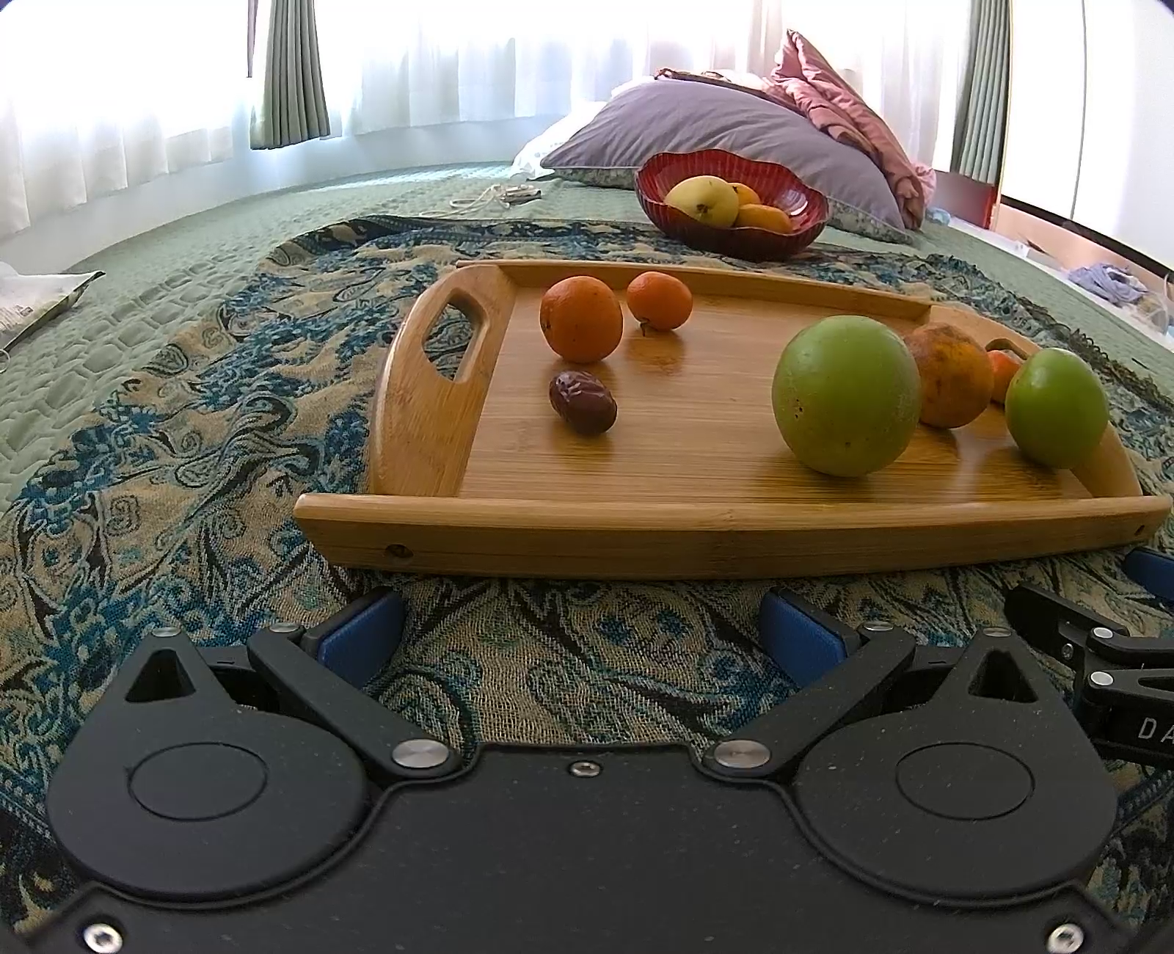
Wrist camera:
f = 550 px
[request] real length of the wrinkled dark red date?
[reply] Somewhere around 1.1 inches.
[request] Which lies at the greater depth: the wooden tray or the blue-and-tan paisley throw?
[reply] It would be the blue-and-tan paisley throw.
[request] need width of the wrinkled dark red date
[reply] Around 0.8 inches, I'd say.
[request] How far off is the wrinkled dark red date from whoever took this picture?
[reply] About 7.8 inches from the camera.
